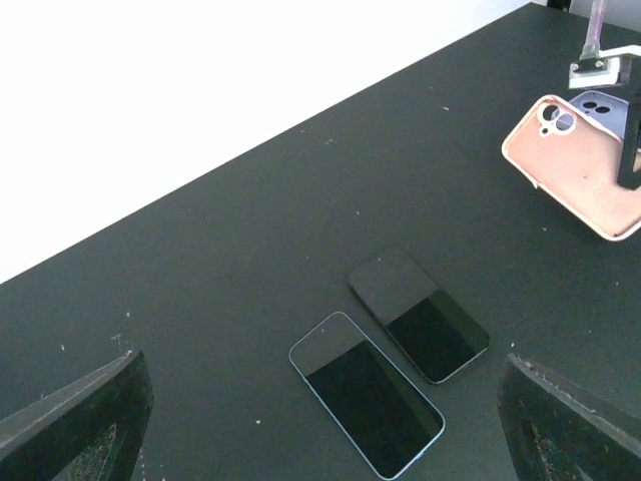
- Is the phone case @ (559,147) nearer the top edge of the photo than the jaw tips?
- Yes.
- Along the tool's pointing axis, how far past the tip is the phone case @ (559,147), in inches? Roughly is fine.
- Approx. 13 inches.
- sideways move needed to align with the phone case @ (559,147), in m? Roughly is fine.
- Right: 0.24 meters.
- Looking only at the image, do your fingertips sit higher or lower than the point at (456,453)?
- Higher.
